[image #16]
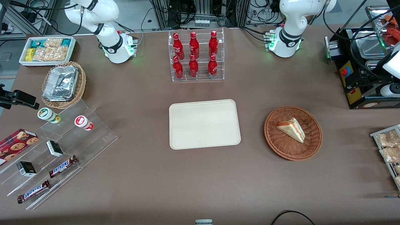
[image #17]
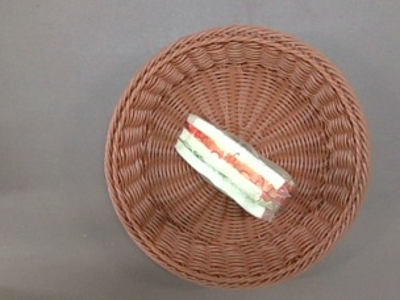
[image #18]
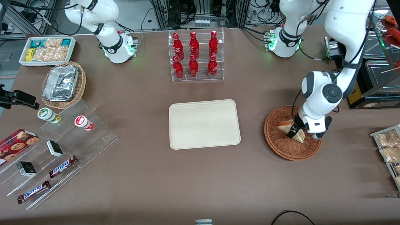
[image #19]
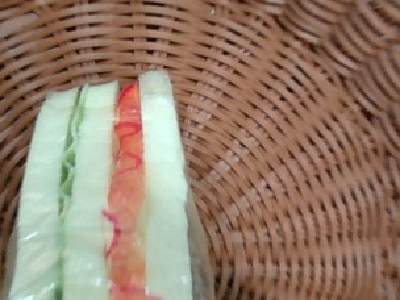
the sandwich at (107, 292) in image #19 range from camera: 0.129 meters
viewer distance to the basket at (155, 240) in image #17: 0.594 meters
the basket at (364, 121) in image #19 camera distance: 0.208 meters
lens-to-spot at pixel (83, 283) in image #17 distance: 0.643 meters
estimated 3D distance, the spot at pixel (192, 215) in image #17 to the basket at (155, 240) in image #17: 0.057 meters
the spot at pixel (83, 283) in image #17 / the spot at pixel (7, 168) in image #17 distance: 0.173 meters
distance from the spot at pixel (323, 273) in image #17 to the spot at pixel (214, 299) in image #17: 0.140 meters
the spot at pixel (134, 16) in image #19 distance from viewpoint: 0.200 meters
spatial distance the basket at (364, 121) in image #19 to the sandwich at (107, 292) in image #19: 0.130 meters
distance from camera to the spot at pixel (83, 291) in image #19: 0.129 meters
